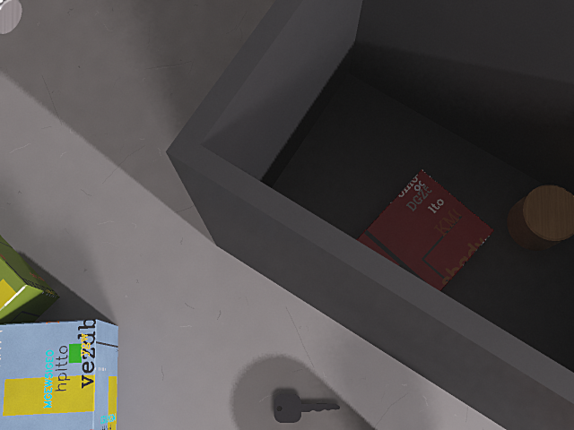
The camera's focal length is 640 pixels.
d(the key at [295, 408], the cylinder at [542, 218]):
23.5 centimetres
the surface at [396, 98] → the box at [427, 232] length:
12.6 centimetres
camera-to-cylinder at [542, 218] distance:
48.2 centimetres
